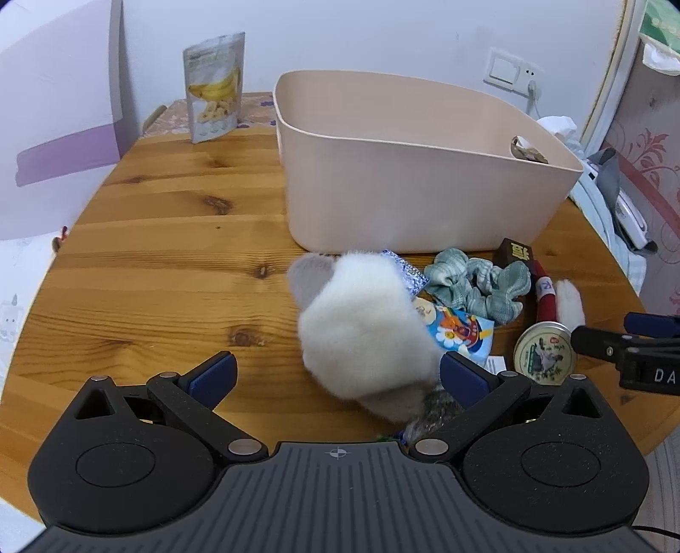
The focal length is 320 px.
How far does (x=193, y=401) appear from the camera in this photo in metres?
0.077

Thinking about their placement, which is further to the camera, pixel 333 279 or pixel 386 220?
pixel 386 220

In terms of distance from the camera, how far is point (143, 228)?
0.283m

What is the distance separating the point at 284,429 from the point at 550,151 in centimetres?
37.6

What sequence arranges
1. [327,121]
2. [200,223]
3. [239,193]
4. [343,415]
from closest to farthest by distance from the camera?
[343,415] < [200,223] < [239,193] < [327,121]

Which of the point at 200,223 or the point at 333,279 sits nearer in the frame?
the point at 333,279

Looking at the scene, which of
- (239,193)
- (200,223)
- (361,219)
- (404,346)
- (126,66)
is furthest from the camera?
(126,66)

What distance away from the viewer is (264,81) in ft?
1.803

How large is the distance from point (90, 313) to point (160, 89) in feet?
1.826

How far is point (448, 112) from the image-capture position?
36.0 centimetres

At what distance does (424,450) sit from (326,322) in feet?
0.415

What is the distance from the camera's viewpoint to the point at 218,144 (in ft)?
1.316

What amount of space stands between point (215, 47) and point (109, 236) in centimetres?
27.9

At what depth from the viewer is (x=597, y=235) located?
1.218ft

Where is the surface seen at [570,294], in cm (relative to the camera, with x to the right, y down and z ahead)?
(19.3, 1.3, 21.2)

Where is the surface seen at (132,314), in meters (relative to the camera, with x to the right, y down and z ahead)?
(-0.168, 0.030, 0.219)

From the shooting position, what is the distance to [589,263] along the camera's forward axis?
12.64 inches

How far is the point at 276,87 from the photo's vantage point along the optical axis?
0.805ft

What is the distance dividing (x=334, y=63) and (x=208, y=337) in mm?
581

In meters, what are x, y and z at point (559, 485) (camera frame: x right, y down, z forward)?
(0.042, 0.039, 0.040)

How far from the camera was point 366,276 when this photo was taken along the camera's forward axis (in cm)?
18.2

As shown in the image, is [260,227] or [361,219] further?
[260,227]

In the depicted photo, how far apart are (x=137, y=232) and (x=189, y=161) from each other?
14.2cm
